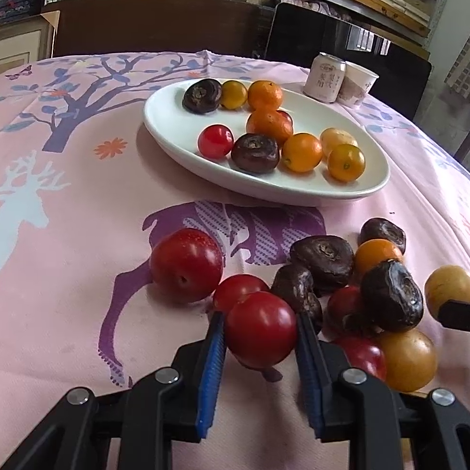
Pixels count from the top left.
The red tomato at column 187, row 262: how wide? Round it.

4 centimetres

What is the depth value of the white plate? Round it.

27 centimetres

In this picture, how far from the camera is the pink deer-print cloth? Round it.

15 centimetres

